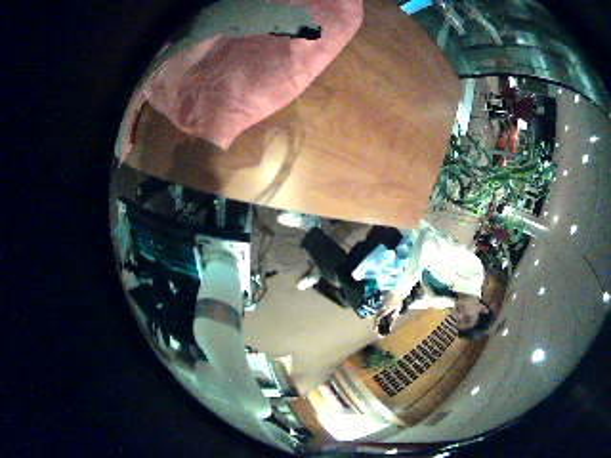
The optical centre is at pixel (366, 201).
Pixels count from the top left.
Prompt: What is the depth value of point column 312, row 256 (meters)? Answer in JSON.
Response: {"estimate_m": 0.710}

Prompt: Which of these two is further from the camera: point column 411, row 163, point column 426, row 300? Answer in JSON.
Response: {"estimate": "point column 426, row 300"}

Prompt: Give me the depth of point column 436, row 273. Report lengths in meters. Answer in JSON.
Response: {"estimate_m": 0.665}

Prompt: What distance separates point column 432, row 218 from the camera (meters)? Answer in JSON.
Response: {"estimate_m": 2.060}

Prompt: What depth would a depth sensor at the camera report for point column 377, row 250 (meters)? Answer in JSON.
Response: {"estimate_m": 0.524}

Prompt: How far apart are point column 411, row 163 and point column 432, row 218 in real space, point to point (meters)? Answer in JSON.
Response: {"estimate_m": 1.946}

